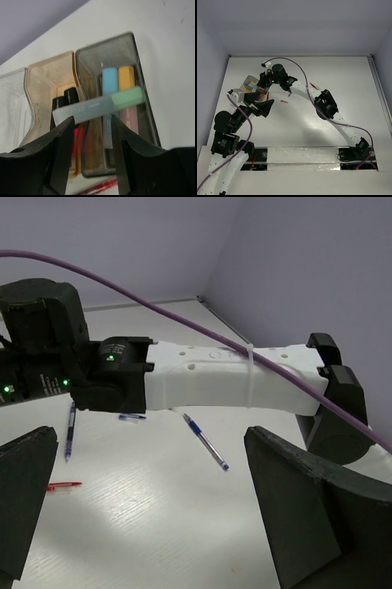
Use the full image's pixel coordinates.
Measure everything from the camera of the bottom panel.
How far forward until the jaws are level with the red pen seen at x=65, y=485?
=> 10.7 cm
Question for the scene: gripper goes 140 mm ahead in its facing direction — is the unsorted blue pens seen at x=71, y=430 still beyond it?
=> yes
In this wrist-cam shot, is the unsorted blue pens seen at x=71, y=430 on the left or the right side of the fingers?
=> left
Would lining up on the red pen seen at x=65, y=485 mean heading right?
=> no
